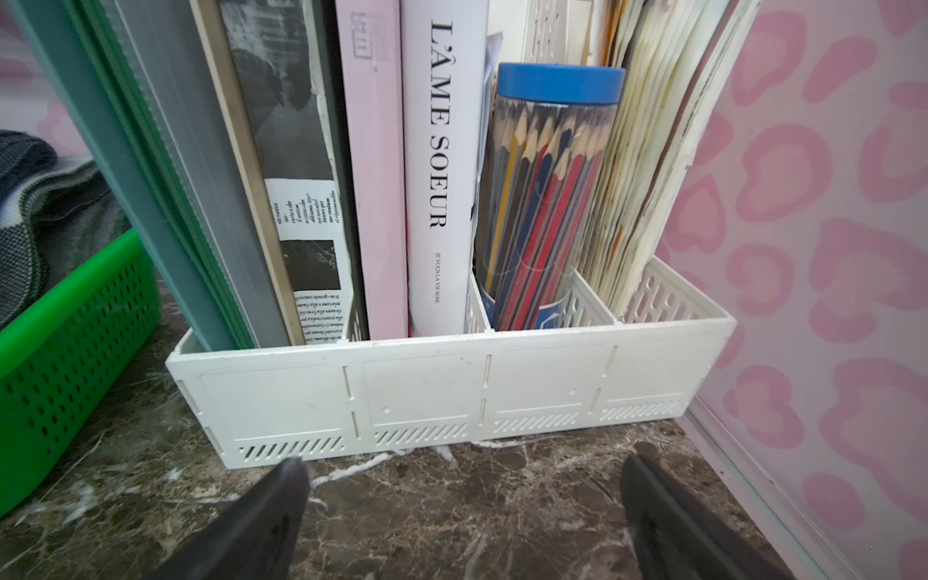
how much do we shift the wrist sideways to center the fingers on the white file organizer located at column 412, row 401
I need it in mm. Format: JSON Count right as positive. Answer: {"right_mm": -31}
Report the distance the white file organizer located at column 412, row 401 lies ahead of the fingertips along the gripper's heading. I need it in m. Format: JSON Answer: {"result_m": 0.087}
